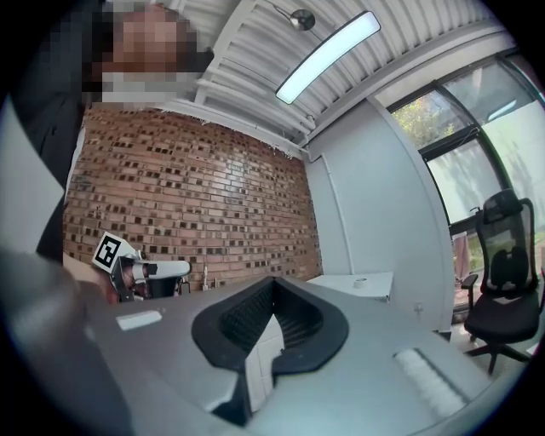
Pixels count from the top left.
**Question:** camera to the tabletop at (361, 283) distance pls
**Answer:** About 75.8cm.

